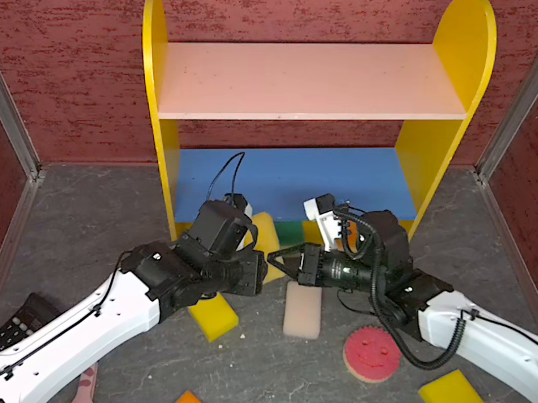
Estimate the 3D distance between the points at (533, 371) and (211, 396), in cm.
55.1
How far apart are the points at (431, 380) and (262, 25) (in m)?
0.759
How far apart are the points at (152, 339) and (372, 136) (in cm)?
72.5
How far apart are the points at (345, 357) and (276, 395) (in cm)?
15.0
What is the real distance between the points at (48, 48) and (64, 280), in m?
0.501
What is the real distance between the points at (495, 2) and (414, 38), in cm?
15.8
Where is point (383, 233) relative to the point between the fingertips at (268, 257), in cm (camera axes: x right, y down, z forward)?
14.5, -4.8, -16.0
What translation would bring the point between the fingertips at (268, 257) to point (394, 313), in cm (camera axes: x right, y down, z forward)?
15.7, 5.8, -16.8
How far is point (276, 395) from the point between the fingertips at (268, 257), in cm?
27.1
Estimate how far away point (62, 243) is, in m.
1.081
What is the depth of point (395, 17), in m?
0.954
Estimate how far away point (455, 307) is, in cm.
58.0
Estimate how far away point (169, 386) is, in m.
0.879
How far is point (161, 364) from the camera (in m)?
0.900
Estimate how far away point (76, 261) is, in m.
1.053
